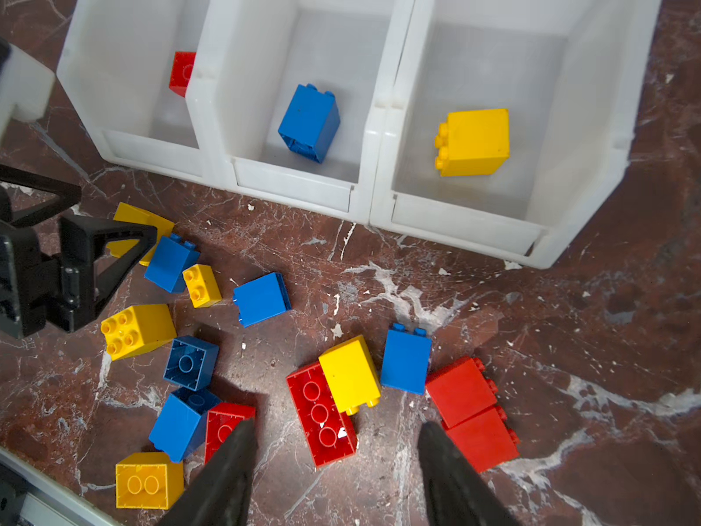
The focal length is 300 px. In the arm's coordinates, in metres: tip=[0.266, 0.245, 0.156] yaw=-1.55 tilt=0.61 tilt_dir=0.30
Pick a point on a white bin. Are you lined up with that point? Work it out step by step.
White bin: at (546, 59)
Going straight down, the gripper lands at: (368, 363)
Error right in the image ≈ 0.135 m
Error up in the image ≈ 0.211 m
Image right, in the arm's axes = (cos(yaw), sin(yaw)) = (cos(-1.55), sin(-1.55)) = (0.021, -1.000)
Image up, in the arm's axes = (-sin(yaw), cos(yaw)) = (1.000, 0.021)
Move = error right × image right + error up × image up = 0.135 × (0.021, -1.000) + 0.211 × (1.000, 0.021) = (0.214, -0.131) m
Target = tip + move = (0.266, 0.245) + (0.214, -0.131) = (0.480, 0.114) m
Length of the move = √(0.214² + (-0.131)²) = 0.251 m
Lined up (within 0.02 m)? 0.251 ≥ 0.02, so no
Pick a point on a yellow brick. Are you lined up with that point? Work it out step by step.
Yellow brick: at (149, 477)
Going straight down, the gripper lands at: (368, 363)
Error right in the image ≈ -0.179 m
Error up in the image ≈ -0.094 m
Image right, in the arm's axes = (cos(yaw), sin(yaw)) = (cos(-1.55), sin(-1.55)) = (0.021, -1.000)
Image up, in the arm's axes = (-sin(yaw), cos(yaw)) = (1.000, 0.021)
Move = error right × image right + error up × image up = -0.179 × (0.021, -1.000) + (-0.094) × (1.000, 0.021) = (-0.098, 0.177) m
Target = tip + move = (0.266, 0.245) + (-0.098, 0.177) = (0.168, 0.422) m
Length of the move = √((-0.098)² + 0.177²) = 0.202 m
Lined up (within 0.02 m)? 0.202 ≥ 0.02, so no
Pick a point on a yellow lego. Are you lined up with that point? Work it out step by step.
Yellow lego: at (473, 136)
Going straight down, the gripper lands at: (368, 363)
Error right in the image ≈ 0.073 m
Error up in the image ≈ 0.144 m
Image right, in the arm's axes = (cos(yaw), sin(yaw)) = (cos(-1.55), sin(-1.55)) = (0.021, -1.000)
Image up, in the arm's axes = (-sin(yaw), cos(yaw)) = (1.000, 0.021)
Move = error right × image right + error up × image up = 0.073 × (0.021, -1.000) + 0.144 × (1.000, 0.021) = (0.146, -0.070) m
Target = tip + move = (0.266, 0.245) + (0.146, -0.070) = (0.412, 0.175) m
Length of the move = √(0.146² + (-0.070)²) = 0.162 m
Lined up (within 0.02 m)? 0.162 ≥ 0.02, so no
